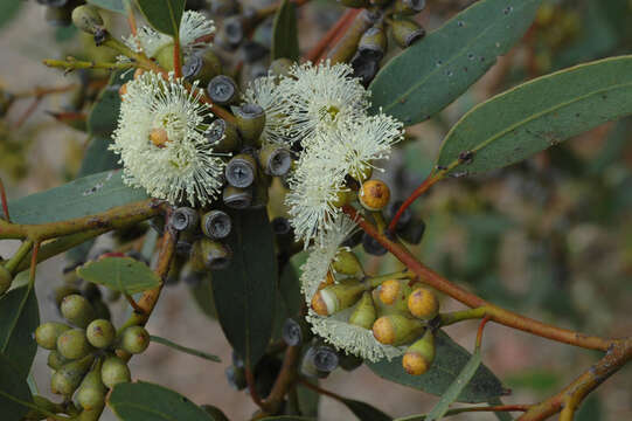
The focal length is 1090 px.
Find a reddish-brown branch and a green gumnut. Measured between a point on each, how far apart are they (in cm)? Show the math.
Reddish-brown branch: pixel (476, 299), depth ≈ 19.0 cm
Green gumnut: pixel (70, 375), depth ≈ 18.6 cm
Gap across the image ≈ 7.1 cm
Depth gap = 19.0 - 18.6 = 0.4 cm
Distance = √(gap across the image² + depth gap²) = √(7.1² + 0.4²) = 7.1 cm
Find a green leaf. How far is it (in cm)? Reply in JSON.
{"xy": [248, 285], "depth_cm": 22.0}
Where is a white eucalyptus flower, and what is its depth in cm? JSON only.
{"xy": [340, 318], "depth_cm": 19.2}
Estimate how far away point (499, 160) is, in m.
0.21
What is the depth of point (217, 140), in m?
0.19
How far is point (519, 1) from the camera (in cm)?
21.3
